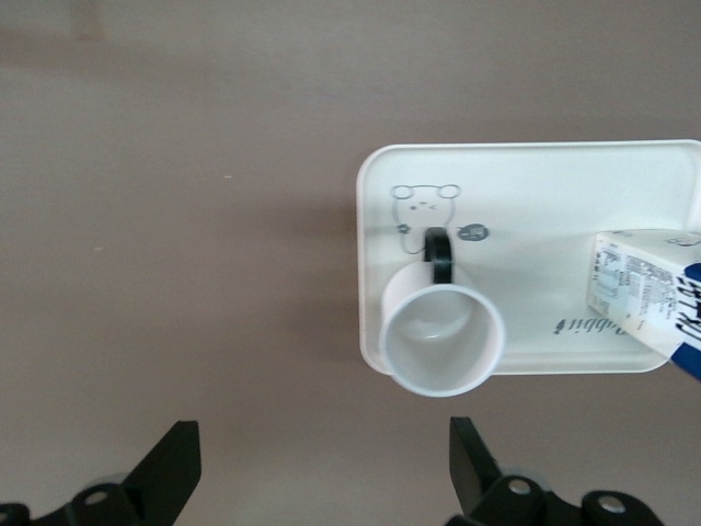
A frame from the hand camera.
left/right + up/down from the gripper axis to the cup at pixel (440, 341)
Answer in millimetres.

right 93 / down 30

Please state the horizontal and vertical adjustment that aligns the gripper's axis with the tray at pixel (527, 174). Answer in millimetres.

right 159 / up 124

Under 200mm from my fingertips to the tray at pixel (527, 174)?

no

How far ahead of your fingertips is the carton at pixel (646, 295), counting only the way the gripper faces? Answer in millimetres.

161

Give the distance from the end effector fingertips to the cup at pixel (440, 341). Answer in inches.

10.3

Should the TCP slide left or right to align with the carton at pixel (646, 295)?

right

